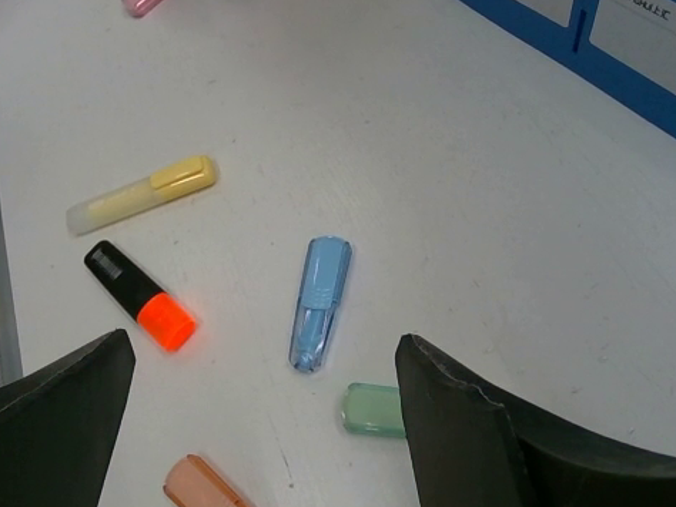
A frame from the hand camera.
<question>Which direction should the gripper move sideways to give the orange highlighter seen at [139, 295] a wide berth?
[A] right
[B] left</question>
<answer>[A]</answer>
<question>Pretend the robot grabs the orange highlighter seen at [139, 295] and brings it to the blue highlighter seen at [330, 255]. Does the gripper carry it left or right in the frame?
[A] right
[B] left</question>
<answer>[A]</answer>
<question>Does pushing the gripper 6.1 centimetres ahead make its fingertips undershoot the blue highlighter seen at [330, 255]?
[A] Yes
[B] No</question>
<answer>[A]</answer>
